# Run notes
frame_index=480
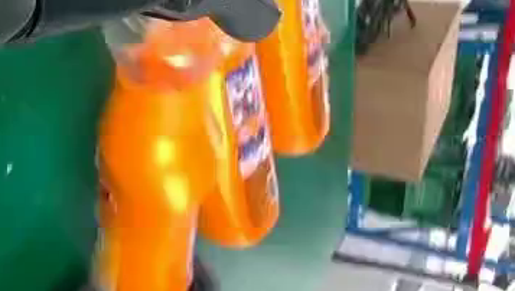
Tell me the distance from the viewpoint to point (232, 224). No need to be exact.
57 centimetres
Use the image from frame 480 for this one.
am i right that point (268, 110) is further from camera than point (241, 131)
Yes
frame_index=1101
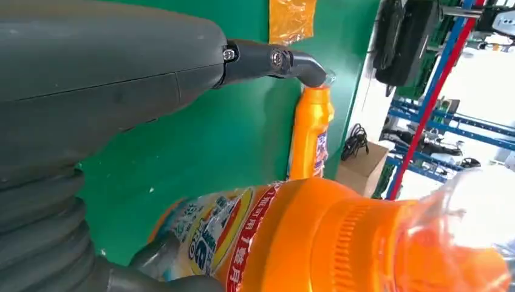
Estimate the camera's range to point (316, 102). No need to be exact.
51 centimetres
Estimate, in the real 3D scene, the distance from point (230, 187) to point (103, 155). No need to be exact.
24 centimetres
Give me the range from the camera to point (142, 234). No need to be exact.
35 centimetres
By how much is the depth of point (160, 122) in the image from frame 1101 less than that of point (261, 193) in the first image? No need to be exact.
27 centimetres
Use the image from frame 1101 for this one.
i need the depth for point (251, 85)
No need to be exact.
43 centimetres
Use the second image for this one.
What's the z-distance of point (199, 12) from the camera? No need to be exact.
31 centimetres
